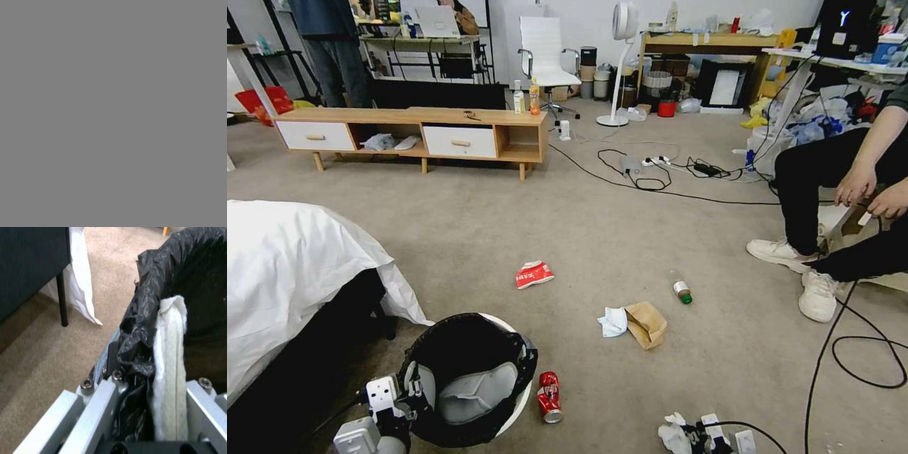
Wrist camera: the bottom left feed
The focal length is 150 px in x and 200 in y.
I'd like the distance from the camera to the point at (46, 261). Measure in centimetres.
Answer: Roughly 42.1 centimetres from the viewpoint.
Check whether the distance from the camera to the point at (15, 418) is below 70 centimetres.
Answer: yes
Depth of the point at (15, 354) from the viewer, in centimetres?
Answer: Somewhere near 52.9 centimetres.
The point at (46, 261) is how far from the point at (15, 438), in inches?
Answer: 13.6 inches
